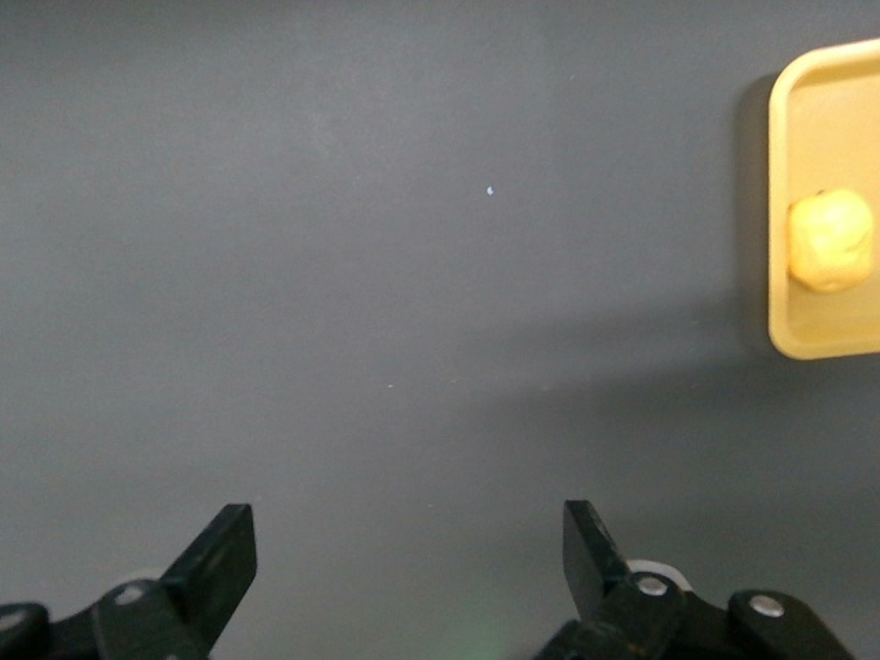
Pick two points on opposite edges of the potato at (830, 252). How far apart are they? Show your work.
Actual size ~ 8.4 cm
Edges: (830, 191), (830, 290)
Size in pixels = 290 - 191 = 99 px
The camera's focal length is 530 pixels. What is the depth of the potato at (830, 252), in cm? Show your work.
Distance = focal length * actual size / size in pixels = 530 * 8.4 / 99 = 45.0 cm
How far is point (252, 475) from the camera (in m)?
0.599
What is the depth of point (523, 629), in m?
0.623
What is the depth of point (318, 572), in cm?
62.5
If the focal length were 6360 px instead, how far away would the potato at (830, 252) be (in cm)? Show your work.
Distance = focal length * actual size / size in pixels = 6360 * 8.4 / 99 = 539.6 cm
